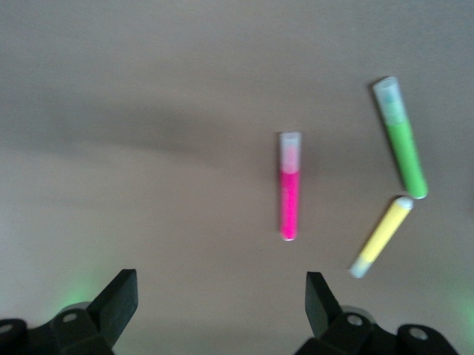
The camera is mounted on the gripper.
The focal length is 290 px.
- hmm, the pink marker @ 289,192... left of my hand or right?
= right
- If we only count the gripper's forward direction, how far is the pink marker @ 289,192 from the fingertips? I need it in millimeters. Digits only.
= 115
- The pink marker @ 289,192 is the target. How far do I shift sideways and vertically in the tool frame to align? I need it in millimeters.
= right by 59, then up by 41
